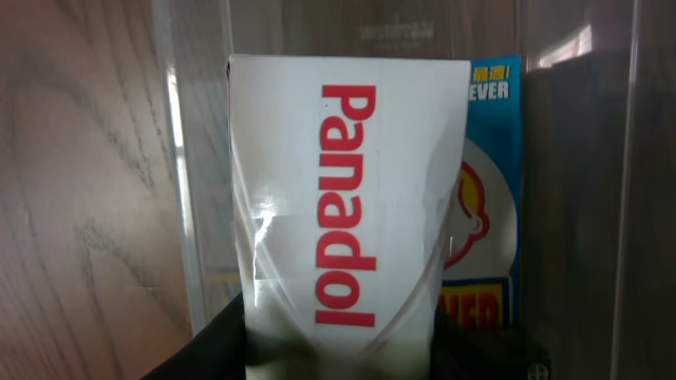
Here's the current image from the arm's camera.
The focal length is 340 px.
The distance between the lens and pixel (248, 25) is 17.0 centimeters.
From the viewpoint of this photo, pixel (301, 338) is 7.0 centimeters away.
The direct distance between pixel (315, 344) and pixel (301, 338) works out to 0.3 centimeters.
Of pixel (64, 229) and pixel (315, 344), the camera is closer to pixel (315, 344).
